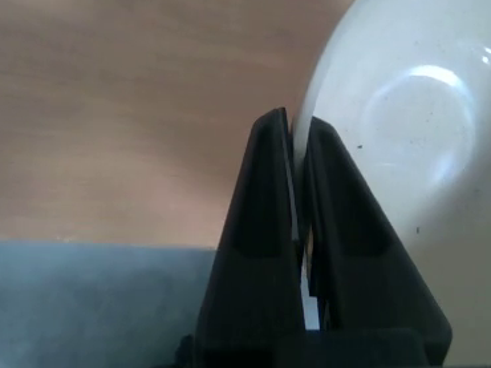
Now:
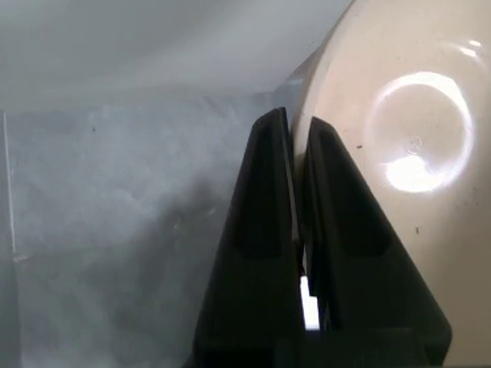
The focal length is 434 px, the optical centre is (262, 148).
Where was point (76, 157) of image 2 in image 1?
[27, 254]
